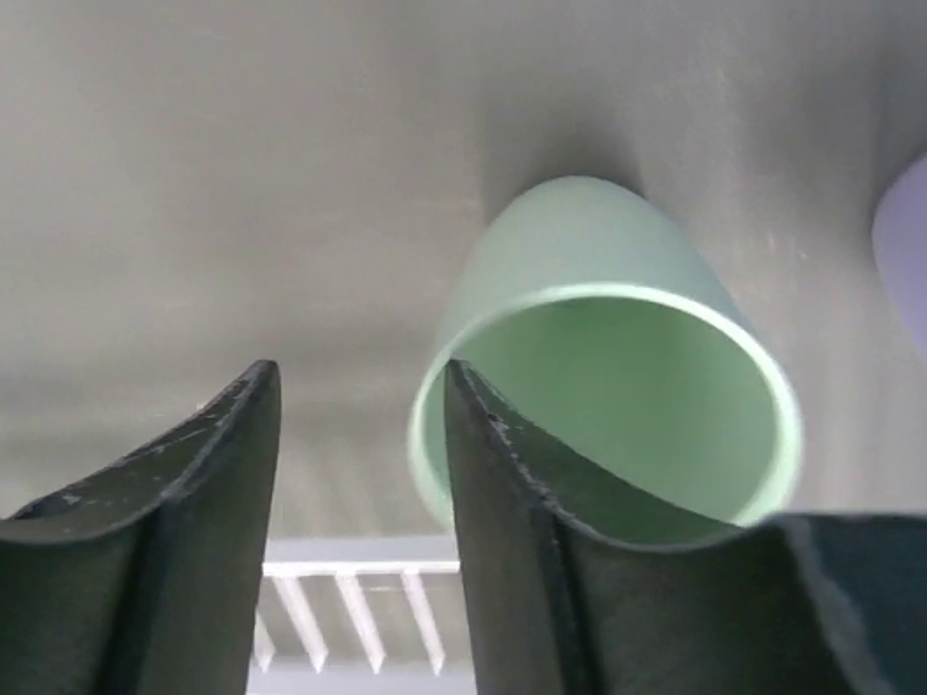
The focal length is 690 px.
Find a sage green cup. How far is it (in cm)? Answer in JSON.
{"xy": [583, 330], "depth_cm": 22.9}
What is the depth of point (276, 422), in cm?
14.3
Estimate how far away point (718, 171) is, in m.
0.220
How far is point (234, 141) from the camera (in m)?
0.249
